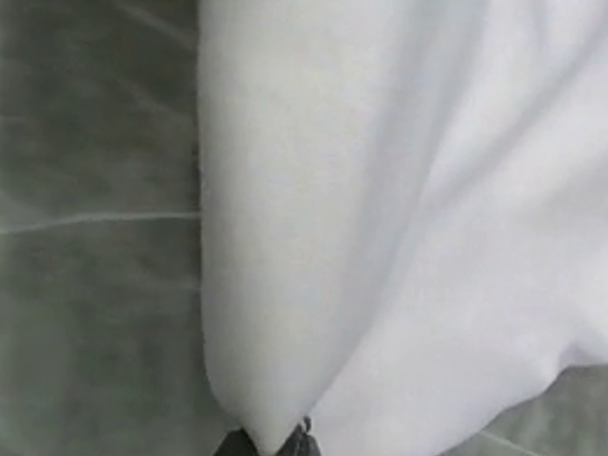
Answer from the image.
**How far away does the spot at x=146, y=169 sit from the point where this was shot? Give it in cm.**
23.4 centimetres

**how far apart the spot at x=146, y=169 and the spot at x=122, y=211
Give it in cm.**
1.2 centimetres

**the camera and the spot at x=132, y=188 less than 48 centimetres apart? (Y/N)**
Y

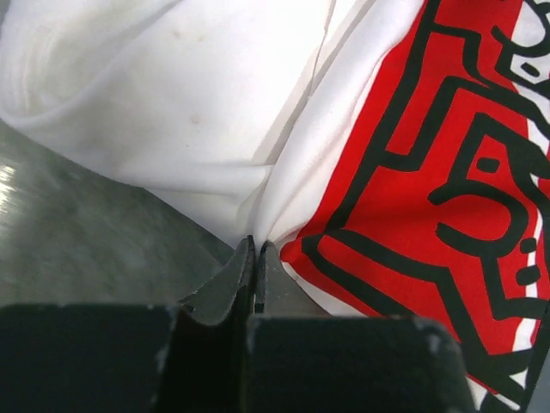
**How far away does the spot at x=171, y=154 sit from the point where this was shot? Give it in cm.**
12.8 centimetres

**how far apart the spot at x=383, y=219 and the spot at x=366, y=174
Give it in cm.**
2.1 centimetres

**the camera and the spot at x=451, y=185 less than 20 centimetres apart? (Y/N)**
Y

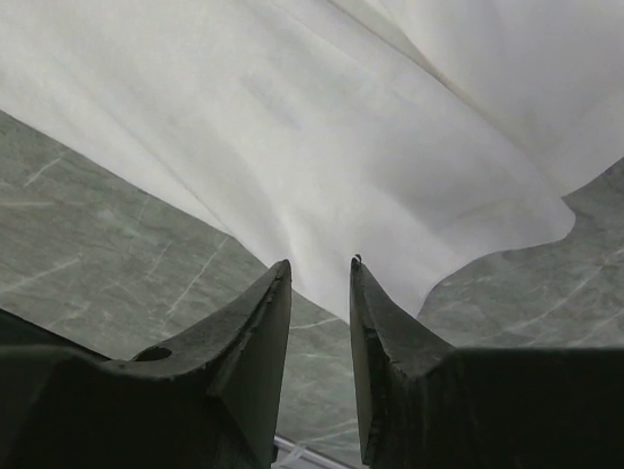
**How far away does the spot at x=465, y=71 sit from the point where this was shot? Give it in cm.**
16.1 centimetres

**how far apart the spot at x=433, y=148 and the spot at x=34, y=264
Give it in cm.**
23.4 centimetres

**the camera and the spot at x=433, y=148 less than 11 centimetres apart? (Y/N)**
N

